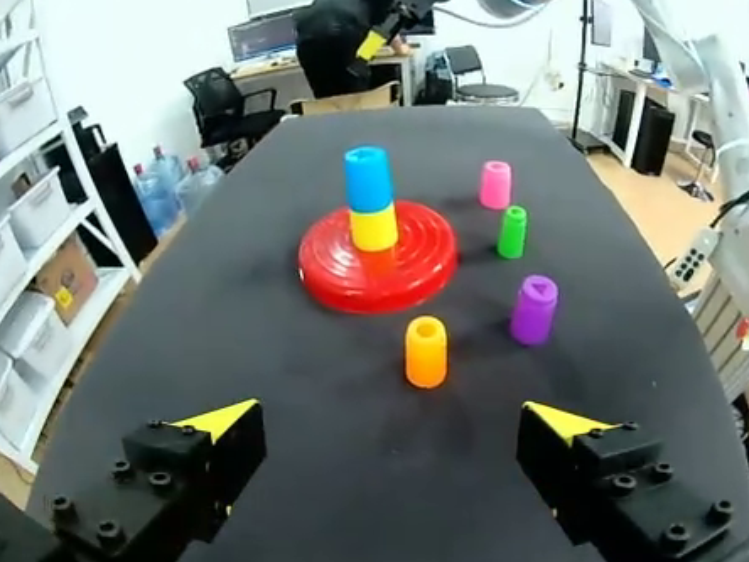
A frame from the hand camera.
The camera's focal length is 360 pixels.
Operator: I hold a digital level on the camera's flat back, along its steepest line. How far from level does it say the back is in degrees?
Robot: 48°
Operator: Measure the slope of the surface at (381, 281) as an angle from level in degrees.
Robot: 5°
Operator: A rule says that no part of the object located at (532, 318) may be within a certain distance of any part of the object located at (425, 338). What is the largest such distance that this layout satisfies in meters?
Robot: 0.068 m
